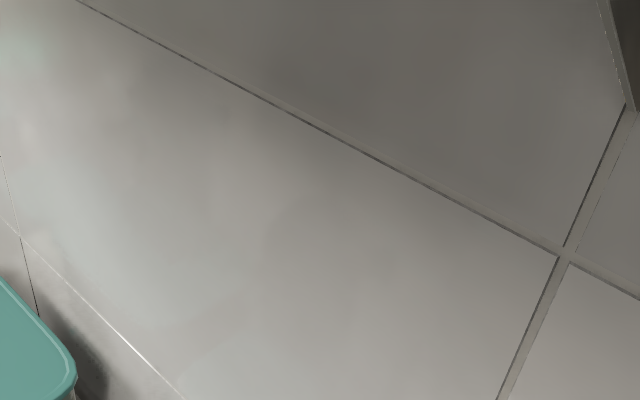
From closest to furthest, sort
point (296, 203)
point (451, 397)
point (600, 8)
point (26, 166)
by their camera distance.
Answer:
point (600, 8)
point (451, 397)
point (296, 203)
point (26, 166)

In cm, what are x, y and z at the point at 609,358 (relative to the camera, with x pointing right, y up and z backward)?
(12.5, -6.8, -25.9)

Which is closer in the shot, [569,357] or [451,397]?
[569,357]

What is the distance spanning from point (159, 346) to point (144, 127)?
9.92 inches

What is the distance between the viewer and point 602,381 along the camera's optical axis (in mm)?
266

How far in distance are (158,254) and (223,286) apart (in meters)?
0.09

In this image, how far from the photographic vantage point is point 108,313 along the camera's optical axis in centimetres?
66.7

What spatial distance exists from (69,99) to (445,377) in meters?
0.39

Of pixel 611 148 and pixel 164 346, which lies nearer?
pixel 611 148

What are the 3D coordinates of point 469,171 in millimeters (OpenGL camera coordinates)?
(68, 13, -272)

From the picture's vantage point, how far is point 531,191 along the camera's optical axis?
0.835 ft

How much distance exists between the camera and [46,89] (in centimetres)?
54.9

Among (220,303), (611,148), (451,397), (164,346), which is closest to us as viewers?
(611,148)

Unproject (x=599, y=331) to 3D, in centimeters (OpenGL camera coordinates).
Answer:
(12.0, -5.6, -25.7)

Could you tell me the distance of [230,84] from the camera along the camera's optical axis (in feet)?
1.19

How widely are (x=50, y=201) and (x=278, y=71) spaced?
42.8cm

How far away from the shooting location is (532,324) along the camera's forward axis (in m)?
0.28

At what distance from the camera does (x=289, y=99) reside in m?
0.34

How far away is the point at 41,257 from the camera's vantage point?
756 mm

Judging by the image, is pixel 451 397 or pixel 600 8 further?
pixel 451 397

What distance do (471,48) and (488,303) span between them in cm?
12.3

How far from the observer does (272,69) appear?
335 millimetres

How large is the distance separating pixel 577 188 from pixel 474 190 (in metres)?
0.05
